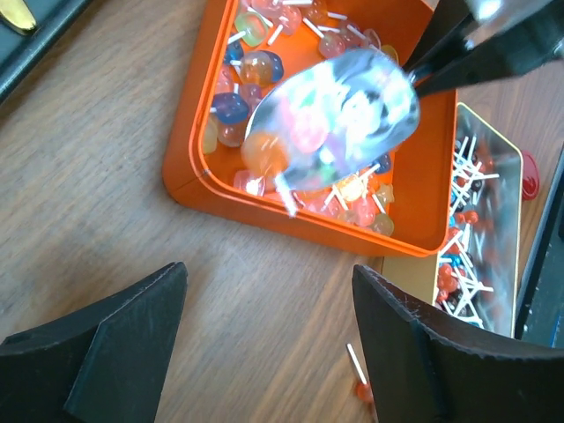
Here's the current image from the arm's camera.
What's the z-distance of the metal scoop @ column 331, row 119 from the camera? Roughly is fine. 7in
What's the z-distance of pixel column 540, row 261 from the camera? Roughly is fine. 18in
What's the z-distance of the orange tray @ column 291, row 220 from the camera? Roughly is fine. 7in
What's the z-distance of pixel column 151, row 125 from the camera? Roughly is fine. 8in
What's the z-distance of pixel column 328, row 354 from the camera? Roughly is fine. 10in
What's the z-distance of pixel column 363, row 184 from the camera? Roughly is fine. 10in
